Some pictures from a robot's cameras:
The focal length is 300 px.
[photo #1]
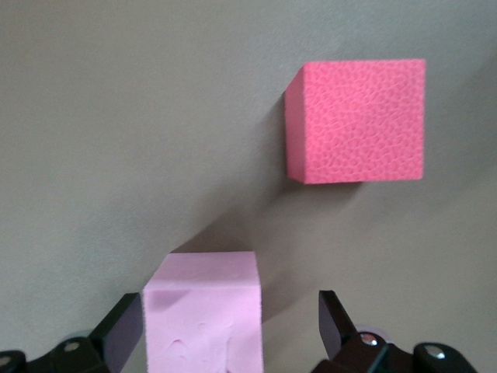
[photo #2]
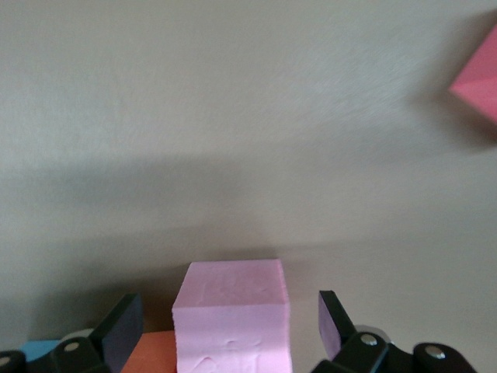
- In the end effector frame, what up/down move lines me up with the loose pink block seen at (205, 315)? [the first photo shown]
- I'd say 0.8 centimetres down.
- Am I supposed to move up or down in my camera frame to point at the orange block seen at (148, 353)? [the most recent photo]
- Down.
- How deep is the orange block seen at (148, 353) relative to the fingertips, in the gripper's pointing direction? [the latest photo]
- About 2.3 centimetres.
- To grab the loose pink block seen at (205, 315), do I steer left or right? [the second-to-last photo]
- The loose pink block seen at (205, 315)? left.
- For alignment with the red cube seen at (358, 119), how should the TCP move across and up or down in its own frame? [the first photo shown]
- It needs 6.4 centimetres right and 9.4 centimetres up.
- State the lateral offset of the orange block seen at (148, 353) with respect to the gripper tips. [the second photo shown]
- Just about 5.5 centimetres left.
